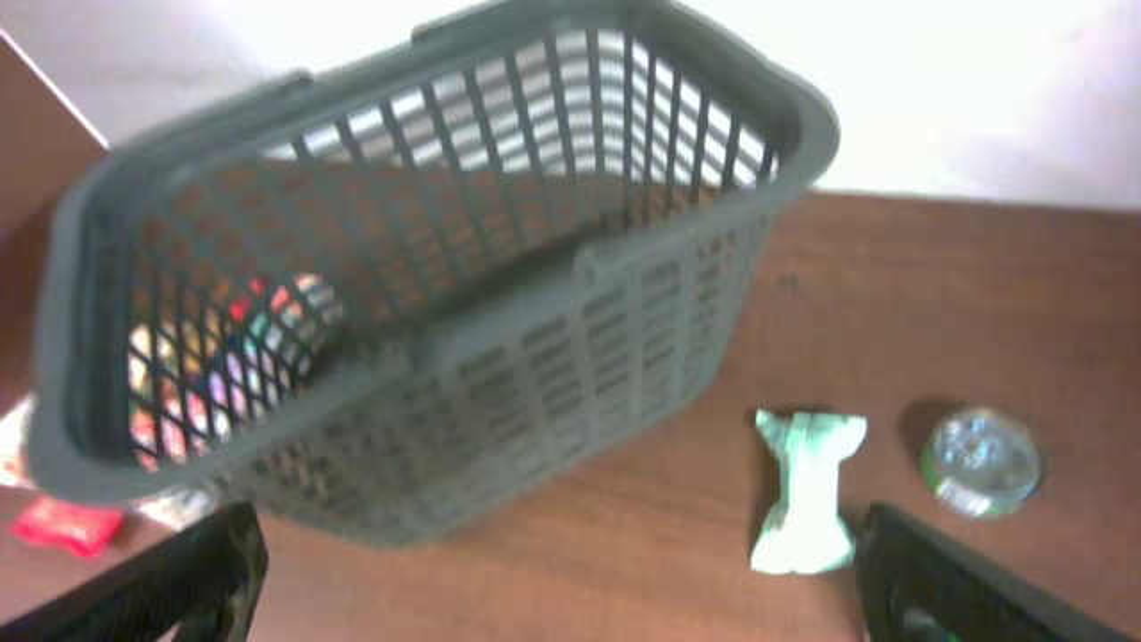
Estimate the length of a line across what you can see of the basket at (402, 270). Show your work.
True span ≈ 35.7 cm
Opposite edges: (345, 68), (511, 496)
Span in pixels = √((511 − 345)² + (496 − 68)²) = 459 px
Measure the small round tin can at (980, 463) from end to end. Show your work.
True span ≈ 8.3 cm
Opposite edges: (946, 503), (1017, 423)
Span in pixels = √((1017 − 946)² + (503 − 423)²) = 107 px
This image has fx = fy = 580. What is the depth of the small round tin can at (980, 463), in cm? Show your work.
Depth = focal length × true span ÷ span in pixels = 580 × 8.3 ÷ 107 = 45.0 cm
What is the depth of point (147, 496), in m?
0.243
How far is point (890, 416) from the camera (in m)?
0.492
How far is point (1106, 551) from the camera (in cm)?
41.0
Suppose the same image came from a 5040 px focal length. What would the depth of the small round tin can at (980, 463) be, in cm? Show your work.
Depth = focal length × true span ÷ span in pixels = 5040 × 8.3 ÷ 107 = 391.0 cm
